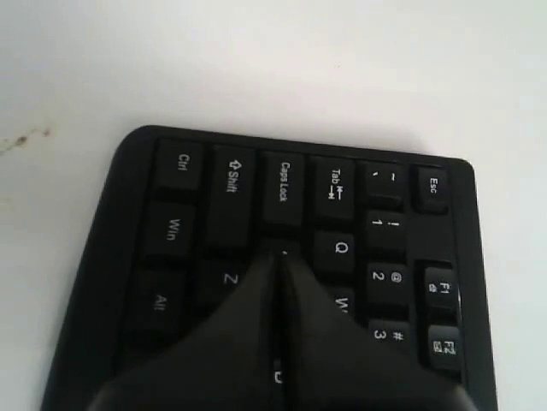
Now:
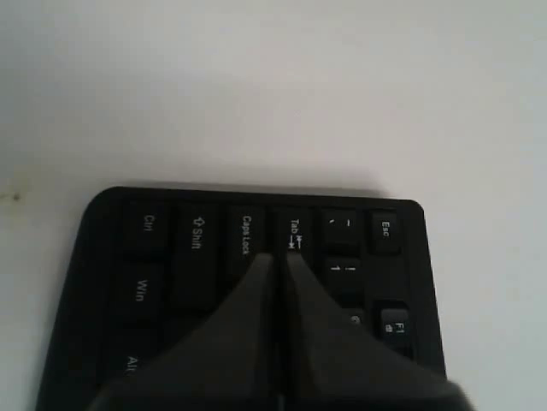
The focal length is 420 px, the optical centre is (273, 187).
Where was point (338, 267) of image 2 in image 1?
[380, 221]
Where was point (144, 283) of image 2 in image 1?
[177, 223]
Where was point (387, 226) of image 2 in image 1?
[435, 183]
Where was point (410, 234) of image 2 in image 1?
[458, 193]
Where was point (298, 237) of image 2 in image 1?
[339, 188]
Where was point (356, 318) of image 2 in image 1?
[398, 275]
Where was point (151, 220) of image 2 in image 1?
[186, 159]
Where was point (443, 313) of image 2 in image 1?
[486, 282]
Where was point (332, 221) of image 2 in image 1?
[375, 174]
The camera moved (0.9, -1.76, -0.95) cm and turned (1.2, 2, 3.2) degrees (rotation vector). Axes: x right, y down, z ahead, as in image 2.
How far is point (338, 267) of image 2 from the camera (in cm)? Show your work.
Same point in image 1: (380, 221)
Lens distortion: small
With the camera's turn undone = (380, 221) rotated by (-1.2, -2, -3.2) degrees = (367, 224)
Parallax in y = 224 - 267 = -43 px
Pixels from centre = 224 - 187 = 37 px
Depth = (focal length * move down - pixels from centre * move ahead) / parallax = (420 * (-1.76) - 37 * (-0.95)) / (-43) = (-739.2 - (-35.15)) / (-43) = -704.05 / (-43) = 16.4 cm
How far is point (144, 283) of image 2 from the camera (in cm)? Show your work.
Same point in image 1: (177, 223)
Lens distortion: small
With the camera's turn undone = (177, 223) rotated by (-1.2, -2, -3.2) degrees = (164, 238)
Parallax in y = 238 - 283 = -45 px
Pixels from centre = 238 - 187 = 51 px
Depth = (focal length * move down - pixels from centre * move ahead) / parallax = (420 * (-1.76) - 51 * (-0.95)) / (-45) = (-739.2 - (-48.45)) / (-45) = -690.75 / (-45) = 15.3 cm
